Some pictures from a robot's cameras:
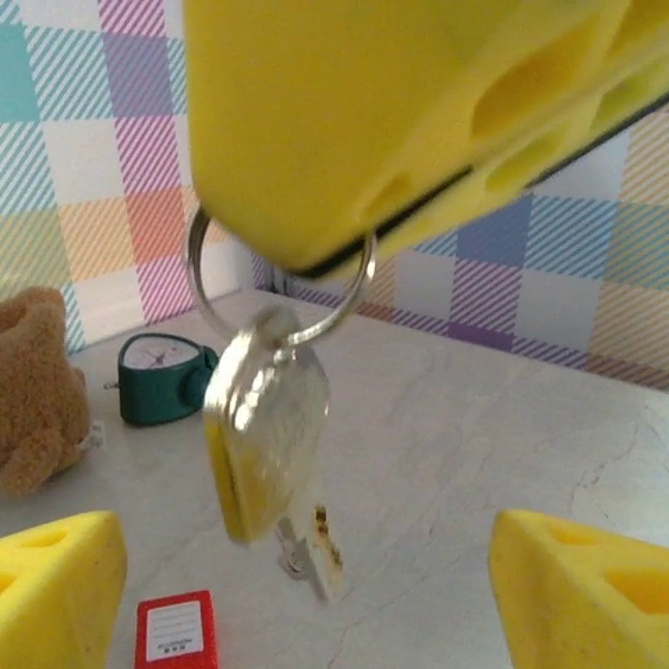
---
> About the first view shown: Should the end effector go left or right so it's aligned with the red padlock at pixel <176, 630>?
left
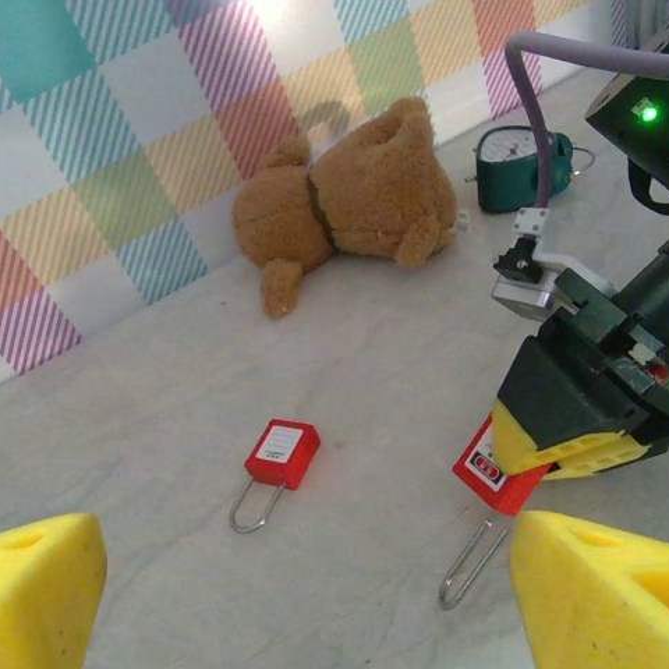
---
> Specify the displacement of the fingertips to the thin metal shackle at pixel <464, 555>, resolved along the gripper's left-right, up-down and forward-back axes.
0.092 meters right, 0.175 meters down, 0.155 meters forward
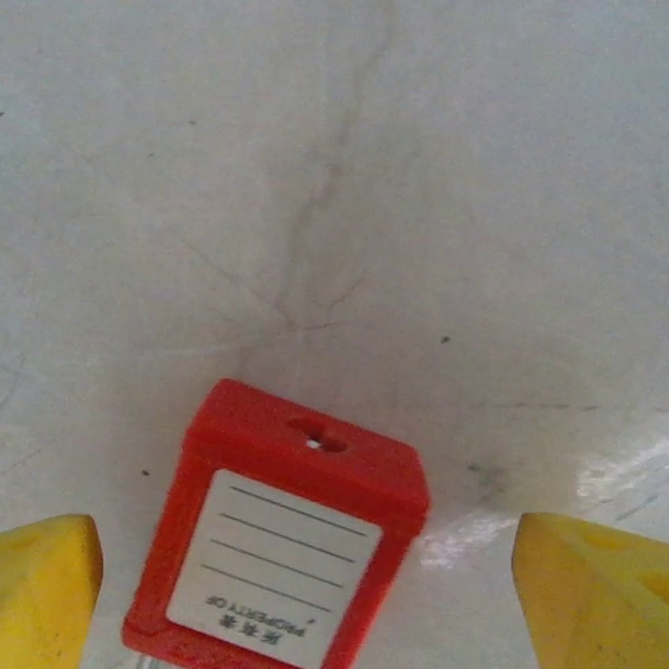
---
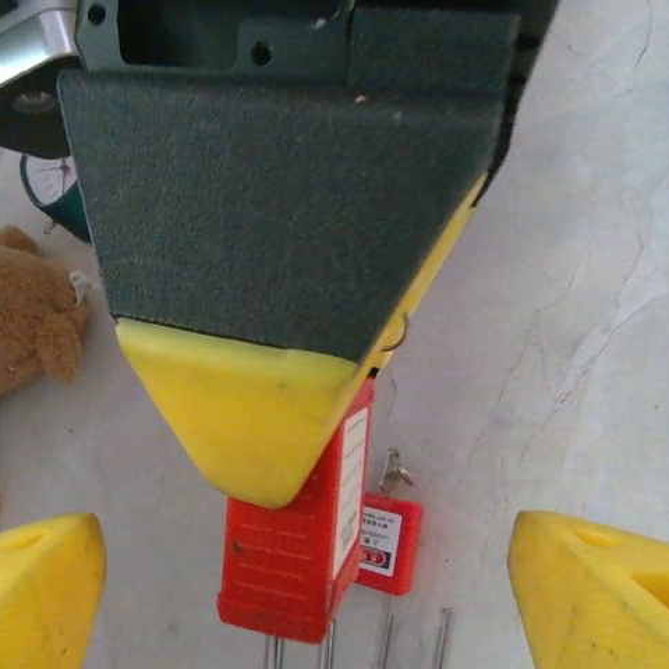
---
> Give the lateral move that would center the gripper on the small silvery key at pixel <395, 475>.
0.052 meters right
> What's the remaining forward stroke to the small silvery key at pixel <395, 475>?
~0.172 meters
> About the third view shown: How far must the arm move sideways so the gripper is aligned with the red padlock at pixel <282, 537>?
0.004 meters left
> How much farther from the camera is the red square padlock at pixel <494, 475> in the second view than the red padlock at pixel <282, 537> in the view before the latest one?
0.219 meters
